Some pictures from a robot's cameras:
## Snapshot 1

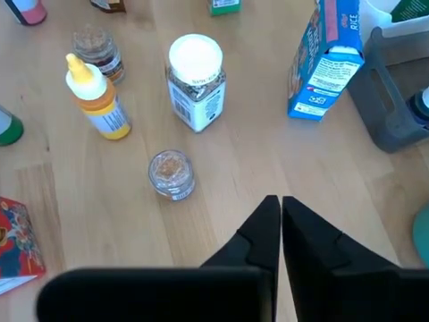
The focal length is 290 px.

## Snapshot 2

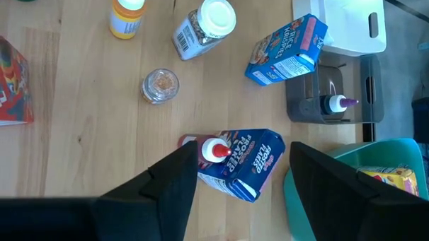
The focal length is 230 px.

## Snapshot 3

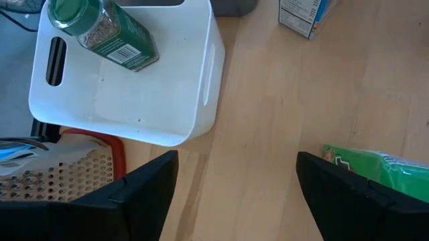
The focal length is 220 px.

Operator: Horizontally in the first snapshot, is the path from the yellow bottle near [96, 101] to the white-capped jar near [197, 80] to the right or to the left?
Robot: right
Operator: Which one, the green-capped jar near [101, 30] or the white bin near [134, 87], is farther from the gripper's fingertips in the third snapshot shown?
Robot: the white bin
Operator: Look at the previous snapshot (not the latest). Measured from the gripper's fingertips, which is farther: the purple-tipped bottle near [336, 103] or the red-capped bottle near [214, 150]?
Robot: the purple-tipped bottle
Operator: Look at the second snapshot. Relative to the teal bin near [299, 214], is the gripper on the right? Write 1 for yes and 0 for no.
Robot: 0
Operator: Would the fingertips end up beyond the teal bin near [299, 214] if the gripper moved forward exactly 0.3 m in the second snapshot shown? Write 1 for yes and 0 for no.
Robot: 1
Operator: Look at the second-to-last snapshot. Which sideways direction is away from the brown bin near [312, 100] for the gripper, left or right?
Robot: left
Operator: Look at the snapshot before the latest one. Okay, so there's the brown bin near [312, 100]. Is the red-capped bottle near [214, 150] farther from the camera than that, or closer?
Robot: closer
